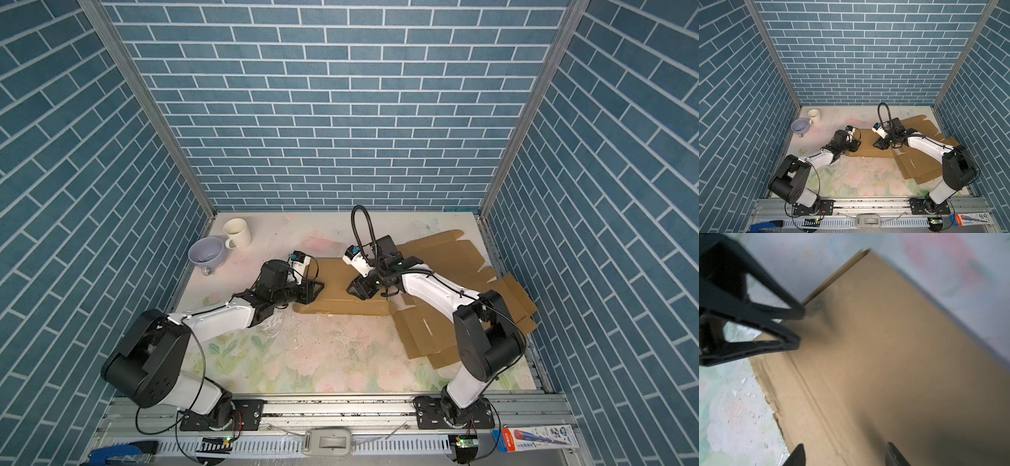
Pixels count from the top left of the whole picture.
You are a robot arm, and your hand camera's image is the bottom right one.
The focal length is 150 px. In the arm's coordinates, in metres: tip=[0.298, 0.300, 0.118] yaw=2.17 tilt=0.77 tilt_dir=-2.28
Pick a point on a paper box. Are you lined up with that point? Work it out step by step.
Paper box: at (901, 367)
Where the gripper would land if lowered straight down: (854, 437)
Gap right in the image: about 0.050 m
Gap up in the image: about 0.062 m
Image right, in the arm's axes = (cos(yaw), sin(yaw)) = (cos(2.17), sin(2.17)) = (-0.564, 0.826)
Image up, in the arm's axes = (-sin(yaw), cos(yaw)) = (-0.826, -0.564)
Move = gap right * image right + gap up * image up = 0.050 * (-0.564, 0.826) + 0.062 * (-0.826, -0.564) = (-0.079, 0.006) m
New position = tip + move = (0.298, 0.300) + (-0.079, 0.006) = (0.219, 0.306) m
Length of the move = sqrt((-0.079)^2 + 0.006^2) = 0.079 m
Lined up (within 0.02 m)? 0.079 >= 0.02, so no
